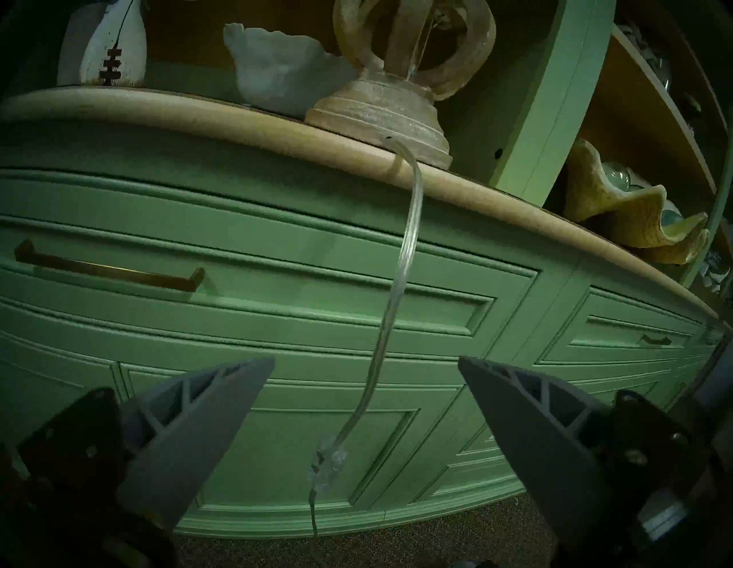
**farther from camera: the inline switch seen at x=326, y=462 or the point at x=235, y=183?**
The inline switch seen at x=326, y=462

**Please report the distance between the lens and the point at x=234, y=455. (in millimeters)**
357 mm

**between the point at x=626, y=198 and the point at x=303, y=168 which is further from camera**
The point at x=626, y=198

